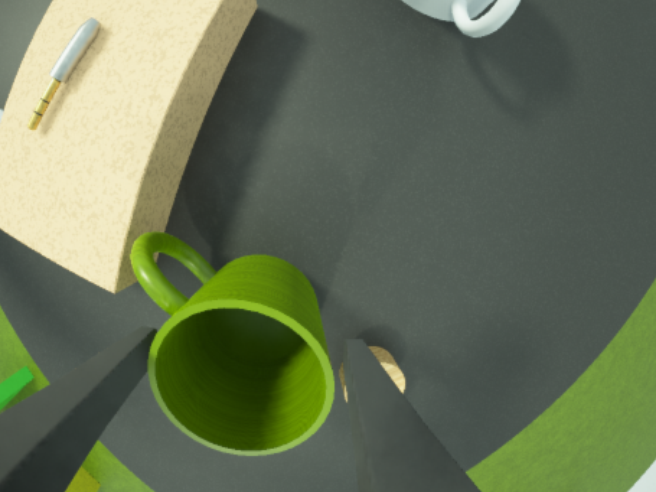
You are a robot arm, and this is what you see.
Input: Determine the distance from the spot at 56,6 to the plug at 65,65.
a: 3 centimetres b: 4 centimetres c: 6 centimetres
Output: c
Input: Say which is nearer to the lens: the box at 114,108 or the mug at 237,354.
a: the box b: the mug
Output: a
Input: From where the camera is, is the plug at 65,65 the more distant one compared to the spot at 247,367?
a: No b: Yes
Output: a
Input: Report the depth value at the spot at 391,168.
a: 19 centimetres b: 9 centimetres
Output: a
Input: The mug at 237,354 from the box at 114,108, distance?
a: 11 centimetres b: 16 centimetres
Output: b
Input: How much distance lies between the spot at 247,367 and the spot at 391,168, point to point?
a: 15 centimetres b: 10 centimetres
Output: a
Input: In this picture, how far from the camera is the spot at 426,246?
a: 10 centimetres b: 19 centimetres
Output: b
